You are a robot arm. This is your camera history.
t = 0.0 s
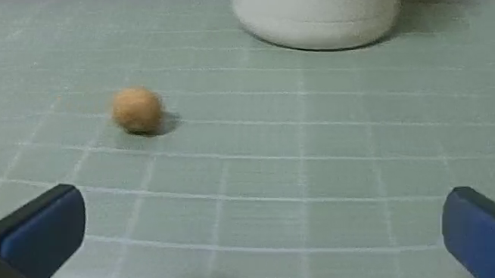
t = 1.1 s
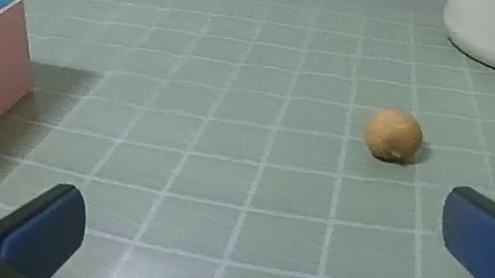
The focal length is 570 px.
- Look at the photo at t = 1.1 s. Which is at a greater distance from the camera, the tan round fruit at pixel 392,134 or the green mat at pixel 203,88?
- The green mat lies farther out.
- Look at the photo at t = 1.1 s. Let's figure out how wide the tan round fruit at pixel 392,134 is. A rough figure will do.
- About 30mm, judging by the image.
